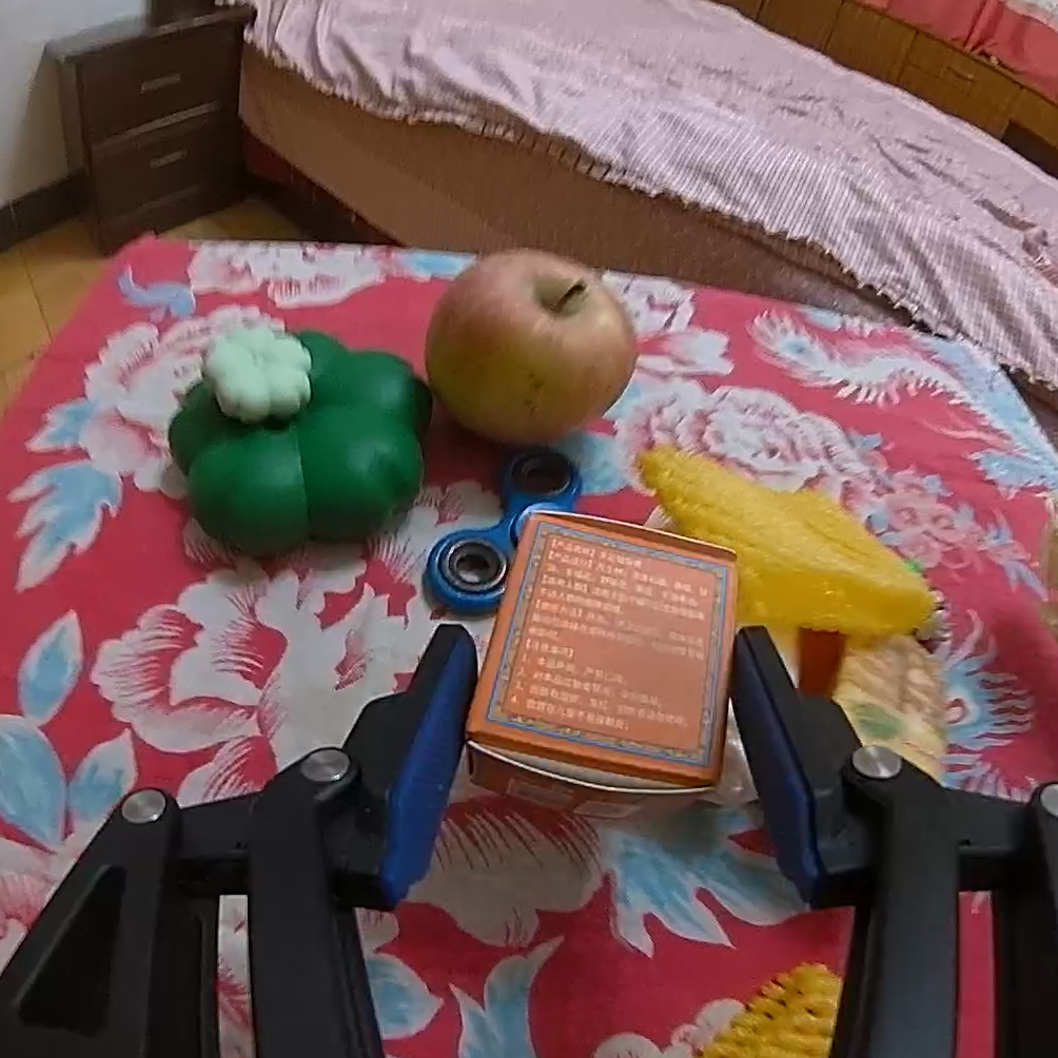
**Would lifting the red floral cloth near column 87, row 650 straight up in the picture leave it on the left side of the image?**
Yes

**If you stood opposite the camera facing the lens, which side is the red floral cloth near column 87, row 650 on, left or right?**
Right

